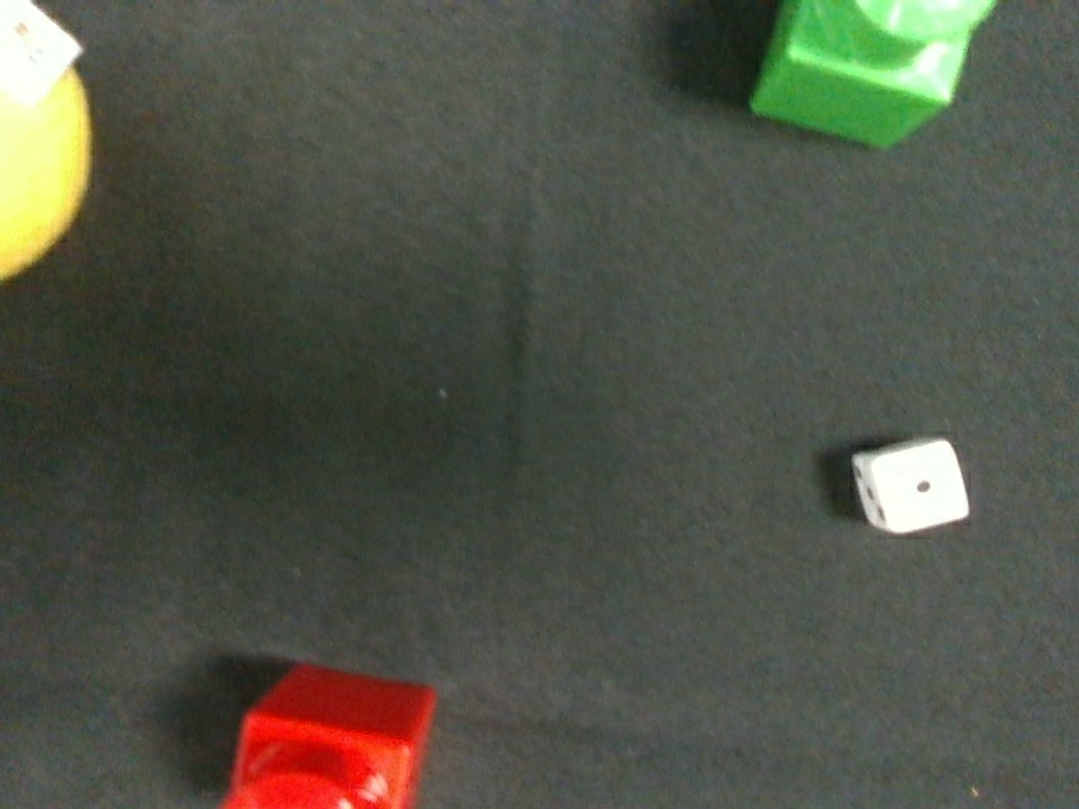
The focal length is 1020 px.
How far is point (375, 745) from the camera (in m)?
0.190
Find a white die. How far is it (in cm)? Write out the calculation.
Location: (912, 489)
Opposite edges: (861, 497), (961, 475)
Apparent size = sqrt((961 - 861)^2 + (497 - 475)^2) = 102 px
Actual size: about 2.0 cm
Distance = focal length * actual size / apparent size = 1020 * 2.0 / 102 = 20.0 cm
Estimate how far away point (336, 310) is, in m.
0.227
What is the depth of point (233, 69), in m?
0.226
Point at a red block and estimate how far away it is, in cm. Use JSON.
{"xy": [334, 740], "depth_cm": 19.1}
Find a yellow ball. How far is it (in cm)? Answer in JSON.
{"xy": [46, 135], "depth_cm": 19.2}
